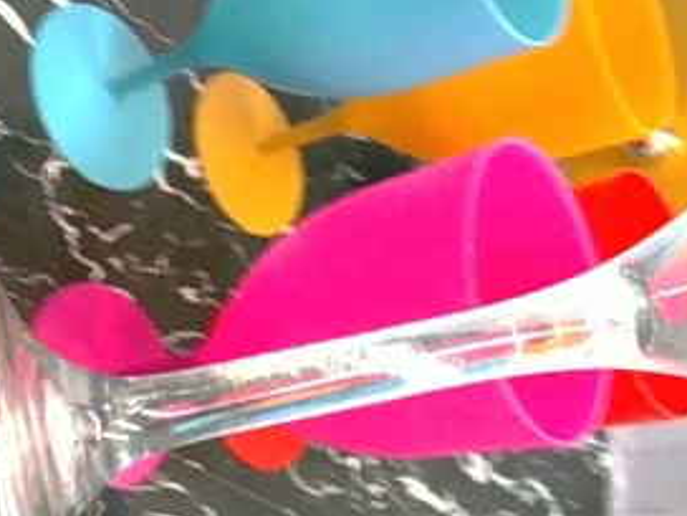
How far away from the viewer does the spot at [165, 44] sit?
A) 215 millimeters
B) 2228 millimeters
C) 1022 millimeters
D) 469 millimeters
D
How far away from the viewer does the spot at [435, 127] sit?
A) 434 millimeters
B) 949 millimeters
A
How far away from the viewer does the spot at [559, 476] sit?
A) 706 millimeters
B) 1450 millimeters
A
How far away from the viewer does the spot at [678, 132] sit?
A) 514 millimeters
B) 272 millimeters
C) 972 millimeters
A
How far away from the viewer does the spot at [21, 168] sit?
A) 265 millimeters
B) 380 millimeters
B
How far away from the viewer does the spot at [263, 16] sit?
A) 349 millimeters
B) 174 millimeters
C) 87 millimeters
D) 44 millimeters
A
